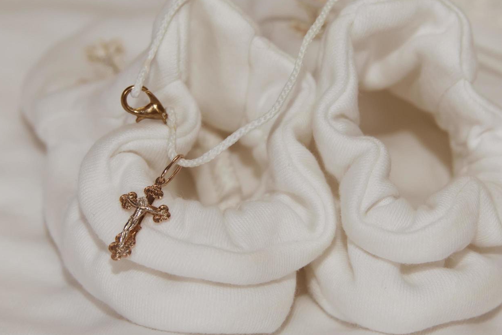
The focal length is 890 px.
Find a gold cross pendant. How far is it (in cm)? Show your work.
Location: (141, 212)
Edges: (111, 258), (179, 154)
Size in pixels = √((179 - 111)² + (258 - 154)²) = 124 px
True size ≈ 2.3 cm
Distance = focal length × true size / size in pixels = 890 × 2.3 / 124 = 16.5 cm
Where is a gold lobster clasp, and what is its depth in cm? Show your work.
Location: (145, 110)
Edges: (120, 95), (168, 117)
Size in pixels = √((168 - 120)² + (117 - 95)²) = 53 px
True size ≈ 1.1 cm
Distance = focal length × true size / size in pixels = 890 × 1.1 / 53 = 18.5 cm
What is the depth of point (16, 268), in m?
0.204
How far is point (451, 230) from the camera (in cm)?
16.8
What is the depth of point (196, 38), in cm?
19.8
